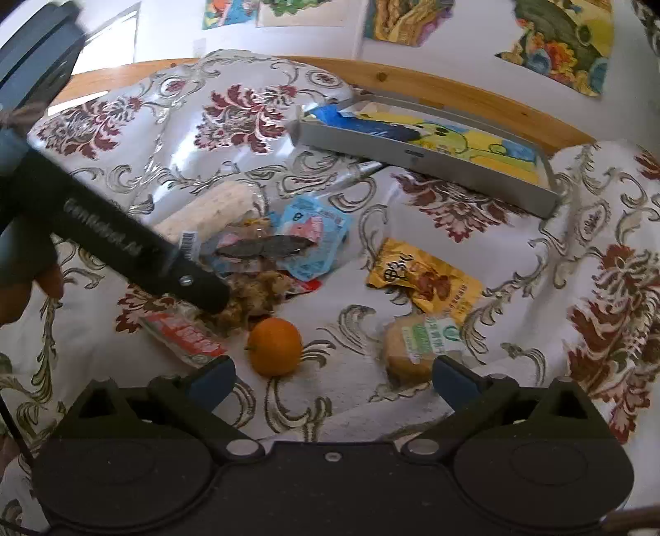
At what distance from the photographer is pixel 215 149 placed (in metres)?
0.384

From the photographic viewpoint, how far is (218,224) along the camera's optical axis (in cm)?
29.1

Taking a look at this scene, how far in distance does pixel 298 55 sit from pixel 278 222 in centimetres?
58.7

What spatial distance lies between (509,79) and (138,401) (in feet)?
2.351

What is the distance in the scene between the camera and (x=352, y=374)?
0.192m

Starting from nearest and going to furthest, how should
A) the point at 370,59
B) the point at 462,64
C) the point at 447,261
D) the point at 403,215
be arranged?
1. the point at 447,261
2. the point at 403,215
3. the point at 462,64
4. the point at 370,59

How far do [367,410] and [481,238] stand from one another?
0.218m

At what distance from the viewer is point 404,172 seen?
35.6cm

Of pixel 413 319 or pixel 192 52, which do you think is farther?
pixel 192 52

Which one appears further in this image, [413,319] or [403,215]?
[403,215]

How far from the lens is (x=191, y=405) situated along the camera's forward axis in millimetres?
70

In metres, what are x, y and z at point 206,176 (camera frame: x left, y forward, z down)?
(0.163, 0.354, -0.137)

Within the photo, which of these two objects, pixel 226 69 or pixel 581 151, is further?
pixel 226 69

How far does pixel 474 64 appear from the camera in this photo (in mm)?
465

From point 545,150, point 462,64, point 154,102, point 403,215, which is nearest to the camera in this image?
point 403,215

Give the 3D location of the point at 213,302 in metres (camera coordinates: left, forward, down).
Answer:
(0.062, 0.150, 0.009)

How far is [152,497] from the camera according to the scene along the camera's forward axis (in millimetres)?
36

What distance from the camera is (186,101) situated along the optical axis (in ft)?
1.256

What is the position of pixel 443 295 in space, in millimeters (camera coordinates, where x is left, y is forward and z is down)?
(-97, 261, 11)

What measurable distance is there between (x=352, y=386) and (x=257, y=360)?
2.41 inches

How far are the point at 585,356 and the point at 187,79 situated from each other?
671mm

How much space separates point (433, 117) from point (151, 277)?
1.890 feet

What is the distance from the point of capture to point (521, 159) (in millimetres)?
436
